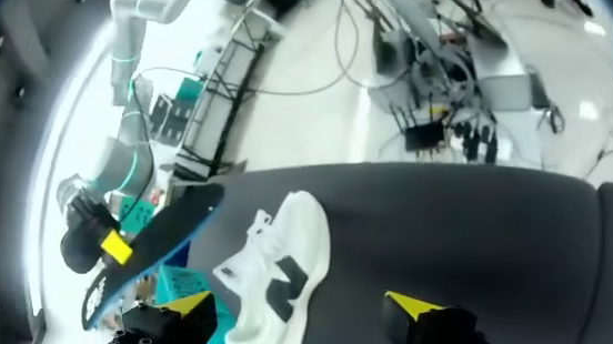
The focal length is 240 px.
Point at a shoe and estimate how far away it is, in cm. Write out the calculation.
Pixel: (281, 265)
Edge pixels: (232, 257), (316, 287)
Size in pixels = sqrt((316 - 232)^2 + (287 - 257)^2) = 89 px
True size: about 14.0 cm
Depth = focal length * true size / size in pixels = 240 * 14.0 / 89 = 37.8 cm
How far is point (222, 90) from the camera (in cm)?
312.1
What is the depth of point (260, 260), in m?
0.342
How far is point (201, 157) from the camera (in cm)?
306.2
